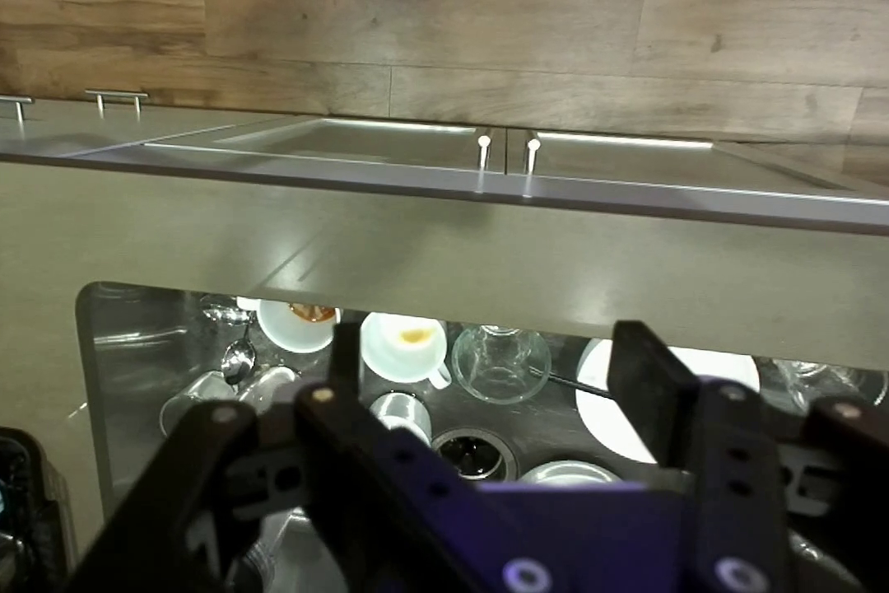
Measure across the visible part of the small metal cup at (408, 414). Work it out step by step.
Physical span ~ 7.0 cm
Edges: (375, 401), (431, 424)
Span in pixels = sqrt((431 - 375)**2 + (424 - 401)**2) = 61 px
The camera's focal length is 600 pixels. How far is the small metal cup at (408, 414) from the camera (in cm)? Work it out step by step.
Depth = focal length * physical span / span in pixels = 600 * 7.0 / 61 = 68.9 cm
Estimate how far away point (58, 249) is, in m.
0.51
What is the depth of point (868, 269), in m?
0.39
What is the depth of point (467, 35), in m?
1.32
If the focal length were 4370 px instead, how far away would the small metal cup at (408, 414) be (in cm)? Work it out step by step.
Depth = focal length * physical span / span in pixels = 4370 * 7.0 / 61 = 501.5 cm
